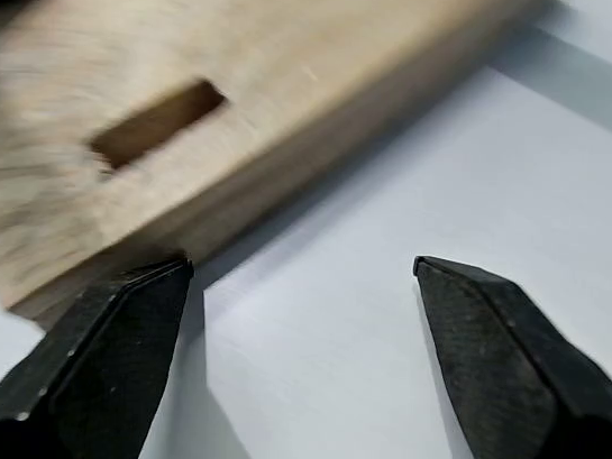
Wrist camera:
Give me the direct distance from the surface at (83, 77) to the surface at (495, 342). Approx. 5.4 inches.
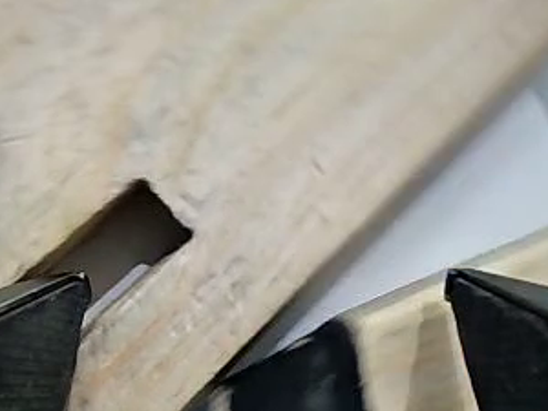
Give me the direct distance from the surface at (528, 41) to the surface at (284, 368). Approx. 3.3 inches.
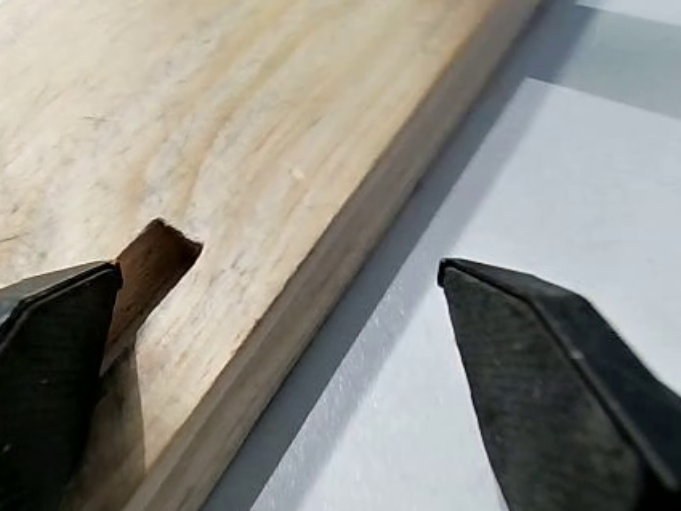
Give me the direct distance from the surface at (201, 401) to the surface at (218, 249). Approx. 1.3 inches.
